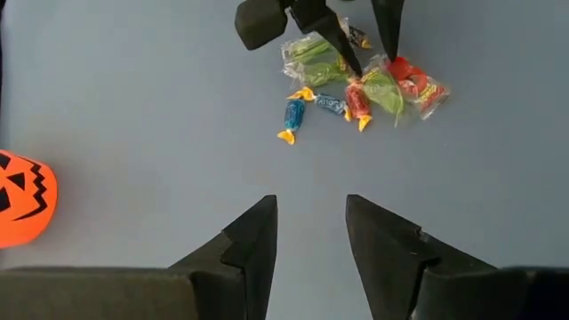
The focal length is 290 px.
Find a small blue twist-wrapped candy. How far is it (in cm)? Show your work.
Location: (295, 106)
Edge pixels: (286, 140), (299, 98)
Size in the image = sqrt((299 - 286)**2 + (140 - 98)**2) = 44 px
Physical size ~ 4.6 cm
Distance = focal length * physical size / size in the image = 290 * 4.6 / 44 = 30.3 cm
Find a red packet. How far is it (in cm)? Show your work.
Location: (425, 93)
Edge pixels: (393, 62), (437, 106)
Size in the image = sqrt((437 - 393)**2 + (106 - 62)**2) = 62 px
Physical size ~ 6.1 cm
Distance = focal length * physical size / size in the image = 290 * 6.1 / 62 = 28.5 cm
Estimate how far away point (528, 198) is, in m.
0.23
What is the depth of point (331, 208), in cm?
27.3
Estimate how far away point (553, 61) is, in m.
0.25
